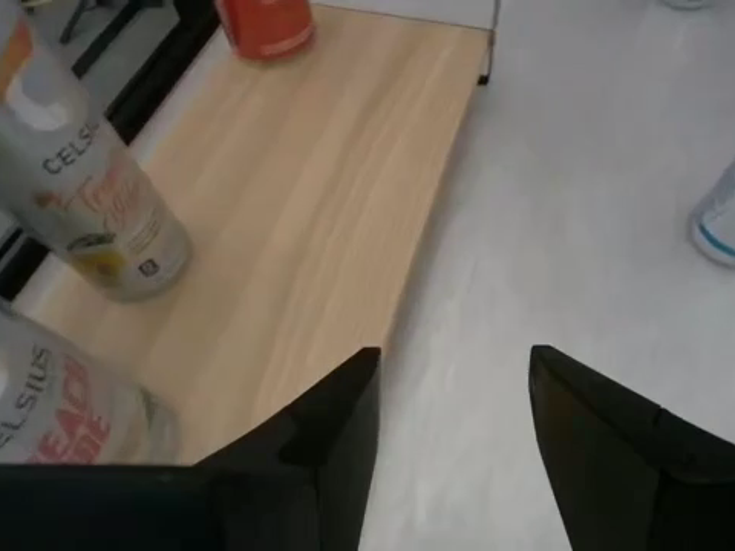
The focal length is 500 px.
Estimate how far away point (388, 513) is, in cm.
25.7
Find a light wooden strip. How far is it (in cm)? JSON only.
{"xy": [297, 166], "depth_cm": 31.5}
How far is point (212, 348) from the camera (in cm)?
25.6
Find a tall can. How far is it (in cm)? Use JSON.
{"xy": [5, 112], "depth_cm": 16.6}
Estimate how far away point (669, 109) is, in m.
0.393
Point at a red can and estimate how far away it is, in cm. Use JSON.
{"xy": [270, 28], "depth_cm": 33.4}
